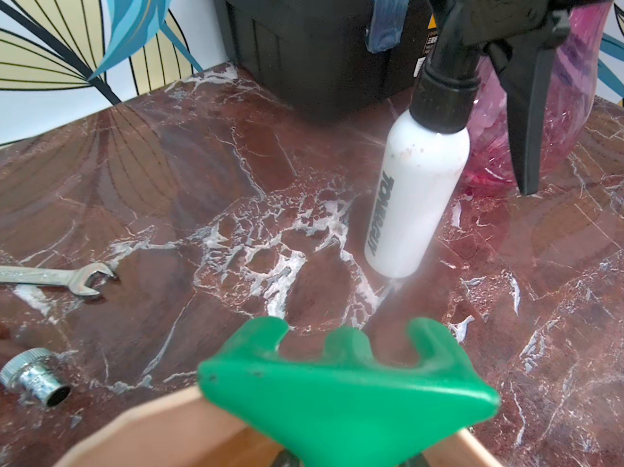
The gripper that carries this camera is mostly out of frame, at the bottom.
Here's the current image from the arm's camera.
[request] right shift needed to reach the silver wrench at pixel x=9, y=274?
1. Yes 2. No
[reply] 2. No
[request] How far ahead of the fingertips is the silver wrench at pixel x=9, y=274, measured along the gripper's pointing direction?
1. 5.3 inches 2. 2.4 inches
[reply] 1. 5.3 inches
